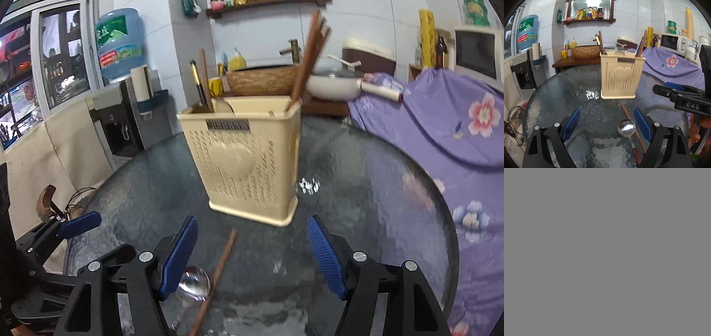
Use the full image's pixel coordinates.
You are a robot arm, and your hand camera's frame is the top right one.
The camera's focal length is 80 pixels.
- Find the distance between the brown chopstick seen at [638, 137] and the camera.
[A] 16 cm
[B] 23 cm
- A
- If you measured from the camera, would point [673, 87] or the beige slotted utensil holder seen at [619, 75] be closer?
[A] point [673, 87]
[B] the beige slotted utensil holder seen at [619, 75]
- A
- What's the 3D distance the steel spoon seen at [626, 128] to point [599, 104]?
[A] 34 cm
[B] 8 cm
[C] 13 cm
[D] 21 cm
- C
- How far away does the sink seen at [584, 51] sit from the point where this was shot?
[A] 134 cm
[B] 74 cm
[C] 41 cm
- B
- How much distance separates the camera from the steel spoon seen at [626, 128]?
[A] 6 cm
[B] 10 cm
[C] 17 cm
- C
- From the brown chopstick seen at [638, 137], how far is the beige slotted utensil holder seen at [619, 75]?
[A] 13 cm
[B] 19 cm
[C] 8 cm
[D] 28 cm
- B
